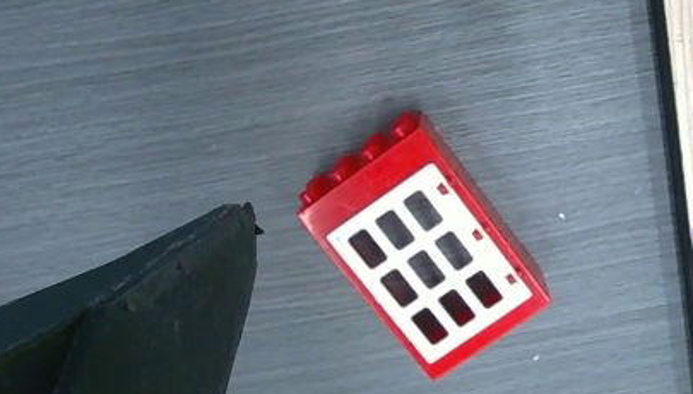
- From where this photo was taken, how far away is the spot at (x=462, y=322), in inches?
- 12.6 in
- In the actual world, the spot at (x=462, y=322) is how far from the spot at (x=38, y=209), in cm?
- 19.8 cm
